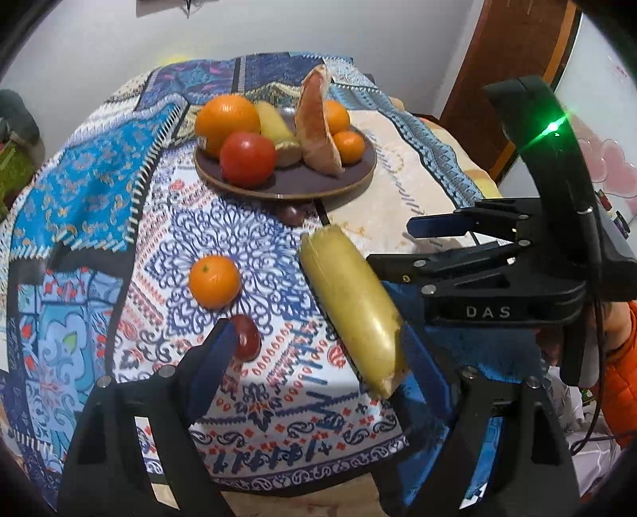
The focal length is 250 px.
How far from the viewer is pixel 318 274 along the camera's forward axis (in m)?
0.149

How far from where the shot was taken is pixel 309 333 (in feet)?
0.482

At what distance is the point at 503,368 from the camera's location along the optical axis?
139 millimetres

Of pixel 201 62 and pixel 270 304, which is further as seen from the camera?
pixel 201 62

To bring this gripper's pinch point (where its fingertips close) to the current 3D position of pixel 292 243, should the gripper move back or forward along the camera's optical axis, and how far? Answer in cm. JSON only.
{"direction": "forward", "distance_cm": 5.7}

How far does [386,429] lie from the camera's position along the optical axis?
0.111m

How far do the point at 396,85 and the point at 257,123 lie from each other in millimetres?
1839

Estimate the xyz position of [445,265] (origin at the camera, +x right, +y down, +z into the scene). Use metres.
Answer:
(0.066, 0.005, 0.117)

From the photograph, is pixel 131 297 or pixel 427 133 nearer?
pixel 131 297

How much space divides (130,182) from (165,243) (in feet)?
0.329

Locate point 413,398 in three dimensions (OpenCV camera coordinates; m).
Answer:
(0.057, 0.087, 0.124)

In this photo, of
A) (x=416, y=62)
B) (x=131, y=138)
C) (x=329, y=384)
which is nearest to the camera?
(x=329, y=384)

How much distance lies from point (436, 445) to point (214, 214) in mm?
234

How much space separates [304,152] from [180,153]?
13.7 centimetres

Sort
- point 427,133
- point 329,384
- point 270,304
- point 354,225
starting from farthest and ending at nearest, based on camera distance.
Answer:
1. point 427,133
2. point 354,225
3. point 270,304
4. point 329,384

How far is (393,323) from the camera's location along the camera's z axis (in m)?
0.126

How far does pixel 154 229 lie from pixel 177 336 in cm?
9.1

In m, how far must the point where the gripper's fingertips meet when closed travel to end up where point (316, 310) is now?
0.027

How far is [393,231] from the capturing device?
0.211m

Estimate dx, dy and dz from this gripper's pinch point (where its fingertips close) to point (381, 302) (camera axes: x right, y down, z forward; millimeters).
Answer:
(35, -9, 2)

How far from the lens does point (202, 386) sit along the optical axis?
71mm

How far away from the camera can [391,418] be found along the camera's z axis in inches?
4.57

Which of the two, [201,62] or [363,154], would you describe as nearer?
[363,154]

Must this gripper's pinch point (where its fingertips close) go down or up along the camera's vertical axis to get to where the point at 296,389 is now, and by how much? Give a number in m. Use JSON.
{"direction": "down", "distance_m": 0.041}

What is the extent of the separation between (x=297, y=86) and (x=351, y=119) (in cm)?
15.7

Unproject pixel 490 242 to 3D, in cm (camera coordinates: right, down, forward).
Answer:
(20.2, -1.6, 23.8)

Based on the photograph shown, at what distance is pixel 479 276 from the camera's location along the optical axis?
0.315 feet
